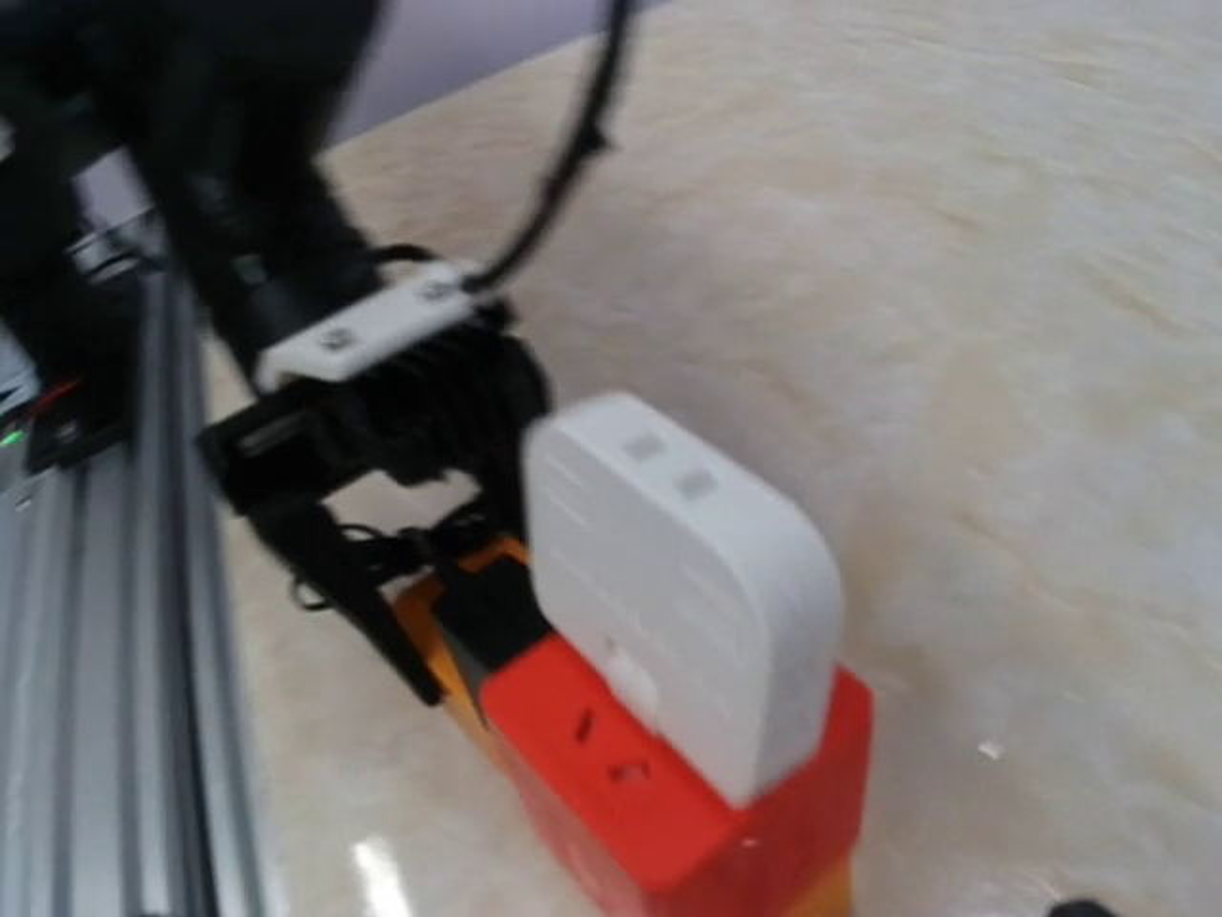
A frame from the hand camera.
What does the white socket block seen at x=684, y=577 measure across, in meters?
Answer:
0.071 meters
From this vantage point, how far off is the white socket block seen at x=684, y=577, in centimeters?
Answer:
14.8 centimeters
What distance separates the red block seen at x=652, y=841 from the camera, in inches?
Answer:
6.5 inches
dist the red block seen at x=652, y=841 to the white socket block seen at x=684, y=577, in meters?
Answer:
0.051 meters
